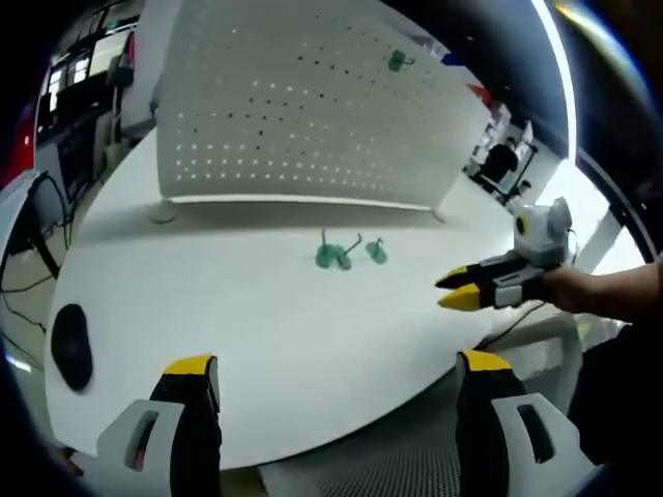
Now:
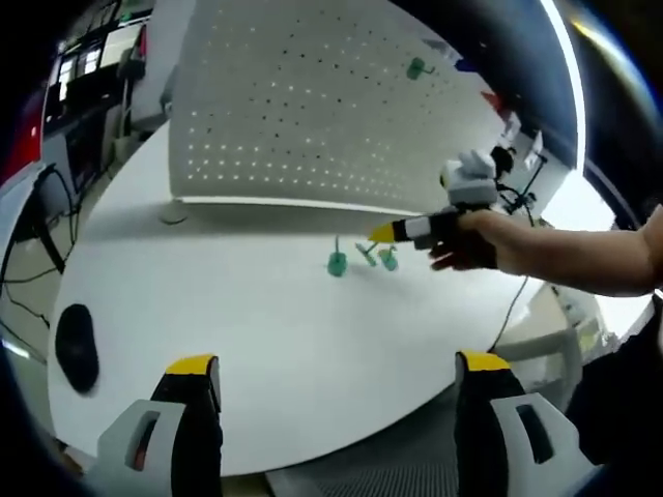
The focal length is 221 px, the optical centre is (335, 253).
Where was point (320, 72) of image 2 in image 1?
[302, 69]
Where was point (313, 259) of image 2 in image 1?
[302, 253]
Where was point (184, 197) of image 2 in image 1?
[174, 197]
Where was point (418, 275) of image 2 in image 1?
[407, 267]
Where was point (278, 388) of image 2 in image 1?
[269, 381]
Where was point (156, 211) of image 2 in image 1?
[147, 212]
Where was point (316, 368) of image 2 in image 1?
[307, 359]
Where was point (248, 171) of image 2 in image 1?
[234, 169]
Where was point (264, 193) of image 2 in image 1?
[252, 190]
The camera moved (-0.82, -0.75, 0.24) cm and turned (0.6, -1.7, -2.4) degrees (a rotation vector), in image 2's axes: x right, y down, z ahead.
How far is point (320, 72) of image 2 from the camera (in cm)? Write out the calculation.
Same point in image 1: (302, 69)
Lens distortion: too large to triangulate
Depth by eye ≈ 23.1 cm
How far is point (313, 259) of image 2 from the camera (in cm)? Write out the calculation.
Same point in image 1: (302, 253)
Lens distortion: small
Corrected for the turn = (302, 253) rotated by (-0.6, 1.7, 2.4) degrees = (309, 254)
Parallax in y = 254 - 259 = -5 px, too small to triangulate
Depth by eye ≈ 32.2 cm
